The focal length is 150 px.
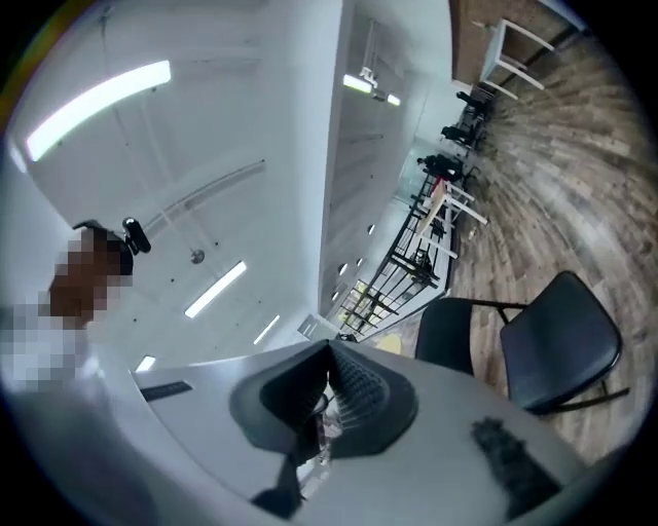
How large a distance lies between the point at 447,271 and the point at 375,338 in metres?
2.696

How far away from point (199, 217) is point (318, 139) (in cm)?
210.9

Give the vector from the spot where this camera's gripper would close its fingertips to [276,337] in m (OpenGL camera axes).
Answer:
(-2.047, -2.643, -5.075)

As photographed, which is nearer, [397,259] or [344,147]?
[397,259]

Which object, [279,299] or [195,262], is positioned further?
[279,299]

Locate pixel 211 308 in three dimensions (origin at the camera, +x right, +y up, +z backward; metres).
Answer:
(-2.986, -1.099, -3.170)

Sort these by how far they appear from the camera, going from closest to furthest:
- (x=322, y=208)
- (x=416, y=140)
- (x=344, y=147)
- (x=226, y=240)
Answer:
(x=322, y=208), (x=226, y=240), (x=344, y=147), (x=416, y=140)

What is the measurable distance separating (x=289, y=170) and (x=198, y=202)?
1.443 m

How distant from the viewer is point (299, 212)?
263.8 centimetres

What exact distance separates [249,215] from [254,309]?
345.2 cm

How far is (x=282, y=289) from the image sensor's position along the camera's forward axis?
572.2cm

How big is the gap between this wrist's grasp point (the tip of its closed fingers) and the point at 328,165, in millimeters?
2085

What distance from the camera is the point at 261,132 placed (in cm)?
178.7

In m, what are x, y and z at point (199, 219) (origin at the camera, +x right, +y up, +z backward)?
(-2.107, 0.722, -1.969)

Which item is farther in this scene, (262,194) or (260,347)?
(260,347)

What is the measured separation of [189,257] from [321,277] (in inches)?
116.33

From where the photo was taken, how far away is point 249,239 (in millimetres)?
3139

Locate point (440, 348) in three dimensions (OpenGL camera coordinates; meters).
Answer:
(0.340, -0.265, -0.388)

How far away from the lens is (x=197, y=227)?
2011mm

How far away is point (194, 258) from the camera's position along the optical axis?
4.909ft

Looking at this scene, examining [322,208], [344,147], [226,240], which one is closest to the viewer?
[322,208]

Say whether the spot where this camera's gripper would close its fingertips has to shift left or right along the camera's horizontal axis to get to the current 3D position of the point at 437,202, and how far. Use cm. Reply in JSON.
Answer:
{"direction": "right", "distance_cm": 151.1}

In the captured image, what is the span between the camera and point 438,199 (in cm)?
186.3

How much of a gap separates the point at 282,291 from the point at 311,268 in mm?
2564

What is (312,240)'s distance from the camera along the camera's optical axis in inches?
117.94

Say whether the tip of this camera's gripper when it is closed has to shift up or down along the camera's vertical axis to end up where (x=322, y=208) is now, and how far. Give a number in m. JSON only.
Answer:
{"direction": "up", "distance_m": 0.907}

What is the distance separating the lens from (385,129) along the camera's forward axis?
14.874 feet
